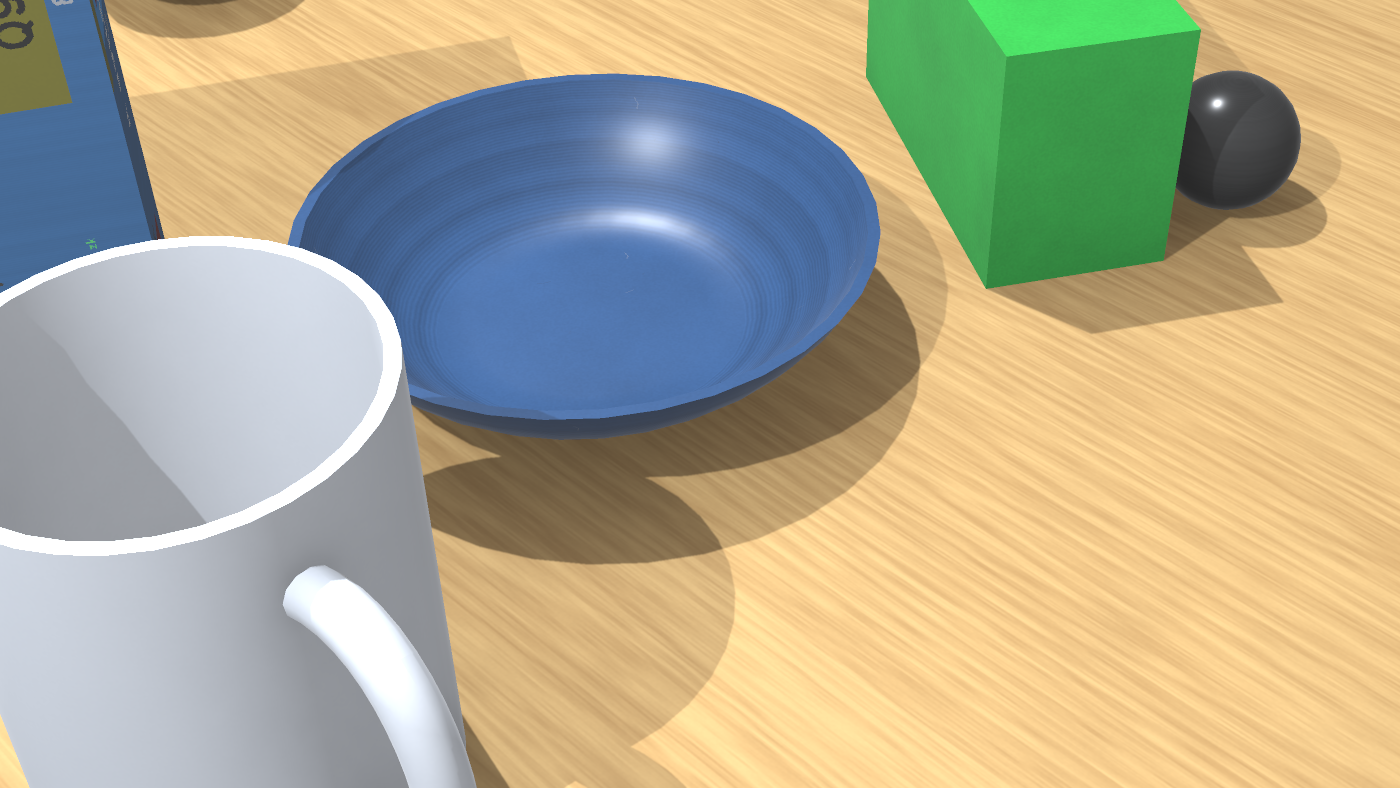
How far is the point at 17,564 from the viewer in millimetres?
285

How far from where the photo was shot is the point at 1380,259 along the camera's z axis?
1.639 ft

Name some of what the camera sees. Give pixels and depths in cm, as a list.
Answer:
- ball [1237,141]: 49.3 cm
- bowl [598,249]: 50.5 cm

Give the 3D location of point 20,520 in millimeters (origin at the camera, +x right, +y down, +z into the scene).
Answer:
(-125, 23, 349)

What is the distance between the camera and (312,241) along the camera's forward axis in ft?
1.533

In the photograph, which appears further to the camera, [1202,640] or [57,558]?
[1202,640]

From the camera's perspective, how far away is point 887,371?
470mm

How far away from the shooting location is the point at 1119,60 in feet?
1.501

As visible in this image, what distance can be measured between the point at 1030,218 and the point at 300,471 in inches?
8.04

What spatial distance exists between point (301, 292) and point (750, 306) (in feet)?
0.539

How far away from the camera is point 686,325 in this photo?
1.572 feet

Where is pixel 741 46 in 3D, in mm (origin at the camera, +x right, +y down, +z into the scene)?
(13, -108, 593)

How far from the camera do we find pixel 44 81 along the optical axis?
401 millimetres

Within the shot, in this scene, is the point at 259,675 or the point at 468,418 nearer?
the point at 259,675

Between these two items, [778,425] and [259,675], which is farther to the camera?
[778,425]

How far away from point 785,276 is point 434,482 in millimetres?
105

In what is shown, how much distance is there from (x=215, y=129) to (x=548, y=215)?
119 millimetres

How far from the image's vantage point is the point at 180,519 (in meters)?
0.380
